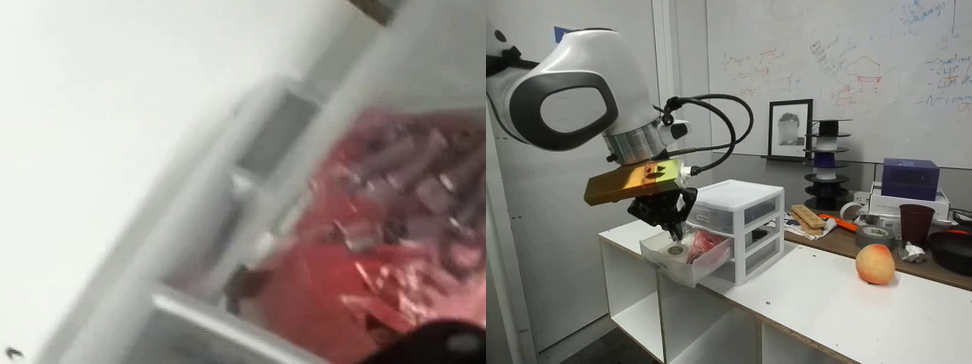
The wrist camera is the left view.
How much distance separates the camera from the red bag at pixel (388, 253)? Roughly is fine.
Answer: Approximately 22 cm.
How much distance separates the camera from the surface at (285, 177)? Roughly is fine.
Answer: Approximately 23 cm.
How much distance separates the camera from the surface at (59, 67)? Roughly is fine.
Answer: Approximately 34 cm.
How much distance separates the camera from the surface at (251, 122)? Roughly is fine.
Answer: Approximately 28 cm.
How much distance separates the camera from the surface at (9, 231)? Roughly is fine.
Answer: Approximately 41 cm.
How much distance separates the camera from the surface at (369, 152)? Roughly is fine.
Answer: Approximately 22 cm.
